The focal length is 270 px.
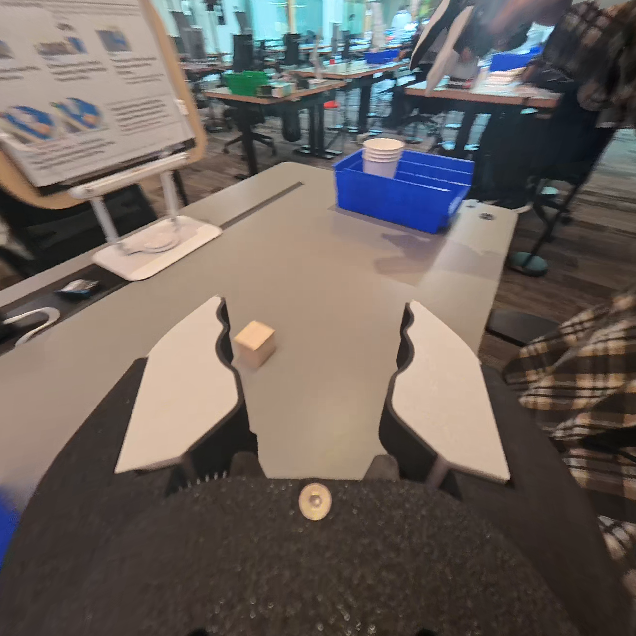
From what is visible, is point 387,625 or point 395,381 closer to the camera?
point 387,625

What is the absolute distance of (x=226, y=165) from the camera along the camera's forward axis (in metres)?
3.094

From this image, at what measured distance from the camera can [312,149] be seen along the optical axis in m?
3.248

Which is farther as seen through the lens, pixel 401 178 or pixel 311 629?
pixel 401 178

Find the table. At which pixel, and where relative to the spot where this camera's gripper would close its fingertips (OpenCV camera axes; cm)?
(309, 247), offset (-1.7, -14.2, 43.7)

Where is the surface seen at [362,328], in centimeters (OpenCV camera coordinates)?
(7.0, 1.6, 42.1)

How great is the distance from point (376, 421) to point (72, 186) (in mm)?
547

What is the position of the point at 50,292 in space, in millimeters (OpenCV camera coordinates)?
(-484, -45, 482)

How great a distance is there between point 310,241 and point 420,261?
239 millimetres

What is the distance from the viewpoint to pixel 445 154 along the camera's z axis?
296.4 cm

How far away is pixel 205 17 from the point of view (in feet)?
14.067

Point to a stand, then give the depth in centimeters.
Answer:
(89, 89), 38.6 centimeters

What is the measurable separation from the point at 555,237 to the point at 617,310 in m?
2.298

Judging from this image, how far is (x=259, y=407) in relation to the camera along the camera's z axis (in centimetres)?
33.4

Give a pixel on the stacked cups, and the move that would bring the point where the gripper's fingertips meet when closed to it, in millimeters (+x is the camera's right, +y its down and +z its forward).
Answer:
(382, 156), offset (152, -365, 478)

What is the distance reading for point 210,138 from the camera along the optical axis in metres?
3.884

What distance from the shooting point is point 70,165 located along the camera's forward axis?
38.8 cm

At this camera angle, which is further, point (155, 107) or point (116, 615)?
point (155, 107)

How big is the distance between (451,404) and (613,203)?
3.616m

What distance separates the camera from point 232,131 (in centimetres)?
413.2
